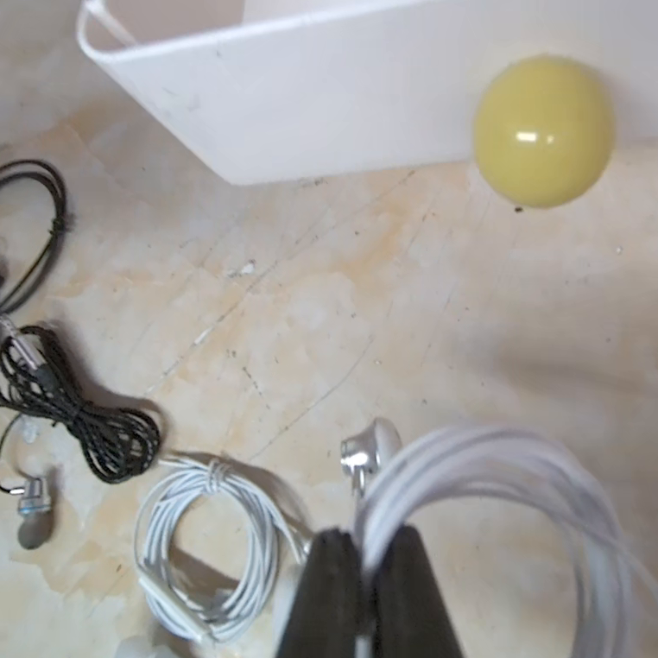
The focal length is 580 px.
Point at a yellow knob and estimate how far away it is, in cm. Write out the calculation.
Location: (541, 114)
Endpoints: (473, 131), (614, 131)
Size in pixels = 614 - 473 = 141 px
Physical size ≈ 2.7 cm
Distance from the camera = focal length × physical size / size in pixels = 580 × 2.7 / 141 = 11.1 cm
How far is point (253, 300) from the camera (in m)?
0.25
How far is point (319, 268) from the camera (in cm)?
24.5
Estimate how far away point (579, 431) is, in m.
0.19
